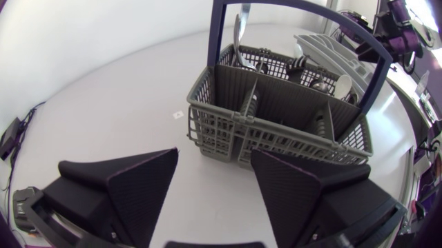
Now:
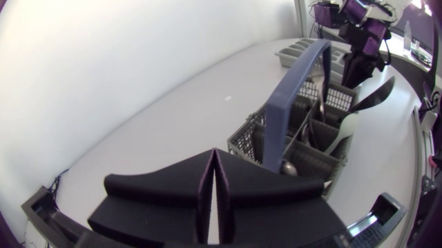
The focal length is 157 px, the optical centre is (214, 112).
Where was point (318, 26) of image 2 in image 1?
[340, 33]
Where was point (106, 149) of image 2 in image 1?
[88, 83]
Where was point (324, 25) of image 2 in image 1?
[346, 35]
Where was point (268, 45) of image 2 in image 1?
[287, 28]
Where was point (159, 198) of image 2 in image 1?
on the gripper
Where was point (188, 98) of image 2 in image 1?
[189, 49]
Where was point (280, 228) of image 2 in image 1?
on the gripper
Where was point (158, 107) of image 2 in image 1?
[155, 51]
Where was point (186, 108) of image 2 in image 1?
[185, 58]
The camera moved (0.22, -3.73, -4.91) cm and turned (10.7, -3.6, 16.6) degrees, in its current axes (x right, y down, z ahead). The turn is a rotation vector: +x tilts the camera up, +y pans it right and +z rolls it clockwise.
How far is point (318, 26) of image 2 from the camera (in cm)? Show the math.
In image 1: (340, 33)
Lens distortion: too large to triangulate
Estimated depth ≈ 107.1 cm
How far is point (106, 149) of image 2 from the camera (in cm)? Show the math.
In image 1: (88, 83)
Lens distortion: too large to triangulate
Estimated depth ≈ 45.4 cm
